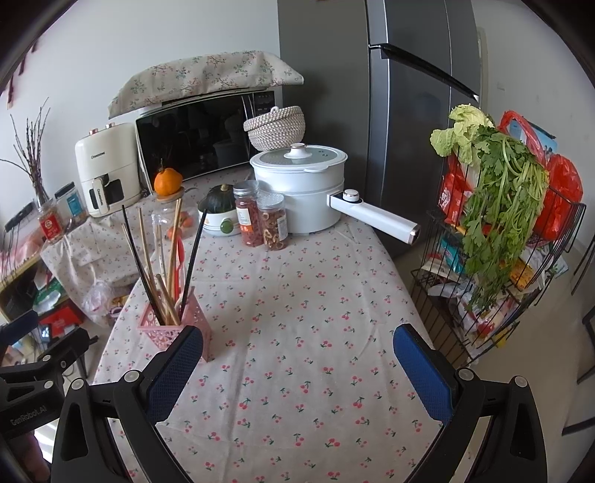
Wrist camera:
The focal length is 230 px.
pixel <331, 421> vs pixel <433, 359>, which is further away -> pixel <331, 421>
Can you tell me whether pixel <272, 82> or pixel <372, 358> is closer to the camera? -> pixel <372, 358>
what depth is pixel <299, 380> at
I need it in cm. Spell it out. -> twenty-eight centimetres
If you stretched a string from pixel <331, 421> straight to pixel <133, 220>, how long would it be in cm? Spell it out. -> seventy-eight centimetres
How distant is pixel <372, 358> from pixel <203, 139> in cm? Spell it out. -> seventy centimetres
